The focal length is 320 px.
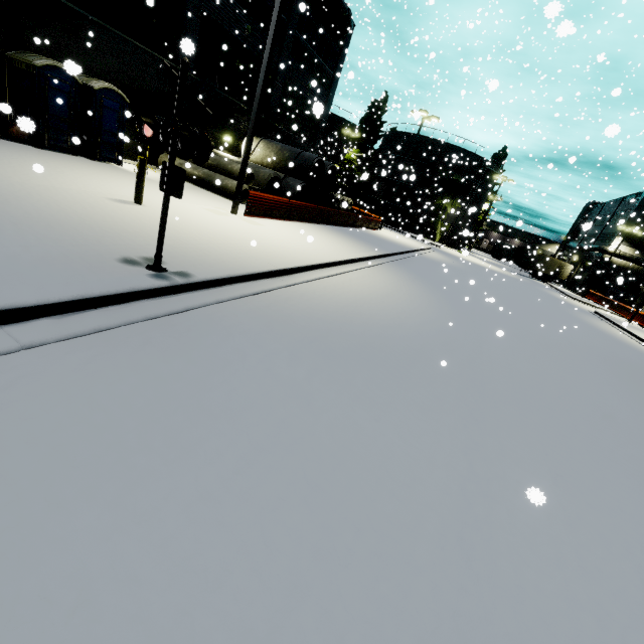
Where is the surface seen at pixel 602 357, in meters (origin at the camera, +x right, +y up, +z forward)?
(10.53, -1.34, 12.10)

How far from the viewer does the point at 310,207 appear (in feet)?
54.4

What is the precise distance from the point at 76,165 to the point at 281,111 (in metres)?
18.2

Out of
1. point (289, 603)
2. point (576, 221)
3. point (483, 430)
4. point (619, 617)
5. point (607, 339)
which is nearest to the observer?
point (289, 603)

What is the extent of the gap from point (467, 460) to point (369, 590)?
216 cm

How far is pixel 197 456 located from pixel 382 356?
3.69 m

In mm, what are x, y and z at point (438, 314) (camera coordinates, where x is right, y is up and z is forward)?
(3522, 229, 9758)

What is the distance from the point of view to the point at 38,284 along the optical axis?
370 cm

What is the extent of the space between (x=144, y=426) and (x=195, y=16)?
21.9 m

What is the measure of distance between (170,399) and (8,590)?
1616mm

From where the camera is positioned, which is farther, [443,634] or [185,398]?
[185,398]

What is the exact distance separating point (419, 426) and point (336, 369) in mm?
1350

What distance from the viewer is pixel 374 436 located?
3.65 m

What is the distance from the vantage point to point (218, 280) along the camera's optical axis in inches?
227

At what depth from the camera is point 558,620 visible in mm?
2434

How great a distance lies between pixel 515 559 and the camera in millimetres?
2793

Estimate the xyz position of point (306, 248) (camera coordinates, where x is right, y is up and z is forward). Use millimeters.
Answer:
(-528, 2503, 10898)

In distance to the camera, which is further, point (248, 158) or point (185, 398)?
point (248, 158)

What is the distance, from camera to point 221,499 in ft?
7.89

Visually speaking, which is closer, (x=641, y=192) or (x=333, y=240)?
(x=333, y=240)

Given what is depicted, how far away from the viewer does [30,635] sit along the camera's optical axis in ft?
5.00

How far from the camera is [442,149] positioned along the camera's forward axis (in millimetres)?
42719

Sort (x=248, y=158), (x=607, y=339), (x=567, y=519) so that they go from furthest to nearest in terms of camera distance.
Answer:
1. (x=607, y=339)
2. (x=248, y=158)
3. (x=567, y=519)
